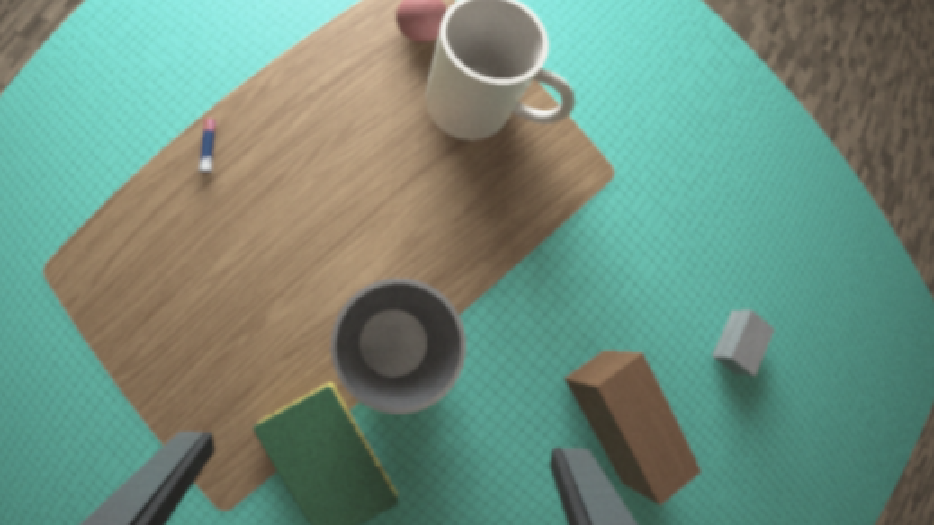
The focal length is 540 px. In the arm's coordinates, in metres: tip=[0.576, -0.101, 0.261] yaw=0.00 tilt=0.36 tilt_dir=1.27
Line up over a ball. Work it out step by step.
Ball: at (420, 17)
Where the gripper would land: (374, 364)
Gap right in the picture ≈ 0.022 m
Gap up in the picture ≈ 0.264 m
Picture right, in the arm's axes = (cos(yaw), sin(yaw)) = (cos(0.00), sin(0.00)) = (1.000, 0.000)
Picture up, in the arm's axes = (-sin(yaw), cos(yaw)) = (0.000, 1.000)
Move = gap right * picture right + gap up * picture up = 0.022 * (1.000, 0.000) + 0.264 * (0.000, 1.000) = (0.022, 0.264) m
Target = tip + move = (0.576, -0.101) + (0.022, 0.264) = (0.598, 0.163) m
Distance to move = sqrt(0.022^2 + 0.264^2) = 0.265 m
Lined up to begin with (within 0.02 m)? 0.265 >= 0.02, so no
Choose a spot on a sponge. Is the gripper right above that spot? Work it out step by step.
Sponge: at (326, 462)
Where the gripper would land: (374, 364)
Gap right in the picture ≈ -0.032 m
Gap up in the picture ≈ -0.070 m
Picture right, in the arm's axes = (cos(yaw), sin(yaw)) = (cos(0.00), sin(0.00)) = (1.000, 0.000)
Picture up, in the arm's axes = (-sin(yaw), cos(yaw)) = (0.000, 1.000)
Move = gap right * picture right + gap up * picture up = -0.032 * (1.000, 0.000) + (-0.070) * (0.000, 1.000) = (-0.032, -0.070) m
Target = tip + move = (0.576, -0.101) + (-0.032, -0.070) = (0.544, -0.171) m
Distance to move = sqrt((-0.032)^2 + (-0.070)^2) = 0.077 m
Lined up (within 0.02 m)? 0.077 >= 0.02, so no
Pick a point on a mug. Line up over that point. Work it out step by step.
Mug: at (495, 53)
Where the gripper would land: (374, 364)
Gap right in the picture ≈ 0.082 m
Gap up in the picture ≈ 0.240 m
Picture right, in the arm's axes = (cos(yaw), sin(yaw)) = (cos(0.00), sin(0.00)) = (1.000, 0.000)
Picture up, in the arm's axes = (-sin(yaw), cos(yaw)) = (0.000, 1.000)
Move = gap right * picture right + gap up * picture up = 0.082 * (1.000, 0.000) + 0.240 * (0.000, 1.000) = (0.082, 0.240) m
Target = tip + move = (0.576, -0.101) + (0.082, 0.240) = (0.658, 0.139) m
Distance to move = sqrt(0.082^2 + 0.240^2) = 0.254 m
Lined up to begin with (within 0.02 m)? 0.254 >= 0.02, so no
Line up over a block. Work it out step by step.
Block: at (634, 423)
Where the gripper would land: (374, 364)
Gap right in the picture ≈ 0.178 m
Gap up in the picture ≈ -0.035 m
Picture right, in the arm's axes = (cos(yaw), sin(yaw)) = (cos(0.00), sin(0.00)) = (1.000, 0.000)
Picture up, in the arm's axes = (-sin(yaw), cos(yaw)) = (0.000, 1.000)
Move = gap right * picture right + gap up * picture up = 0.178 * (1.000, 0.000) + (-0.035) * (0.000, 1.000) = (0.178, -0.035) m
Target = tip + move = (0.576, -0.101) + (0.178, -0.035) = (0.754, -0.136) m
Distance to move = sqrt(0.178^2 + (-0.035)^2) = 0.181 m
Lined up to begin with (within 0.02 m)? 0.181 >= 0.02, so no
